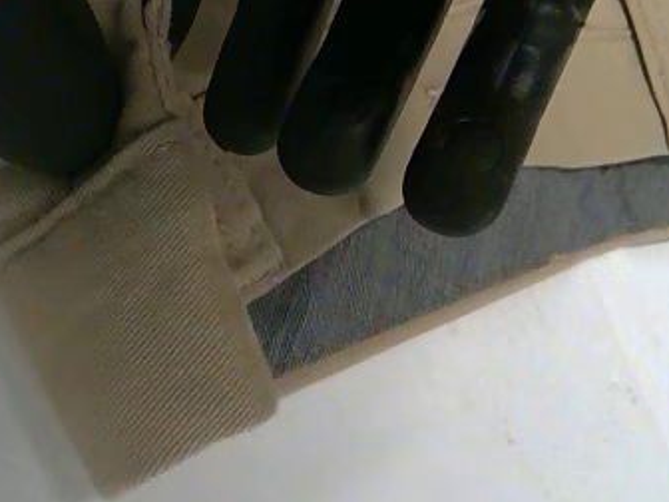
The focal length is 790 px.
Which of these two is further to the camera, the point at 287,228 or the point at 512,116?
the point at 287,228

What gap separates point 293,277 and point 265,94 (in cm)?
4.7

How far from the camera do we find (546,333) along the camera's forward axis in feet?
0.688

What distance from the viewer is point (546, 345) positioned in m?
0.209

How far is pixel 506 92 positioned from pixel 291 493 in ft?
0.290

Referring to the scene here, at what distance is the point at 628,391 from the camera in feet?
0.733

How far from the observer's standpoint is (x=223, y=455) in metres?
0.151

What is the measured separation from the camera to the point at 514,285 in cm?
20.7

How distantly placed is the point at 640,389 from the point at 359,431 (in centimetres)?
9.5

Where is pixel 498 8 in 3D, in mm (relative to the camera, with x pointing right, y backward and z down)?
(23, -116, -35)

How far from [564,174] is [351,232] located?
79mm

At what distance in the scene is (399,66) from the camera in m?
0.123

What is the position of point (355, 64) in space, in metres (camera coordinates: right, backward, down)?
(0.003, -0.122, -0.029)

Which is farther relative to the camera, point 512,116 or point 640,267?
point 640,267

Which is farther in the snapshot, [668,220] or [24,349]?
[668,220]

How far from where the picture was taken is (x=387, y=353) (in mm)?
178

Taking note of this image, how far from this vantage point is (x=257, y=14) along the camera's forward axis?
13.3 centimetres
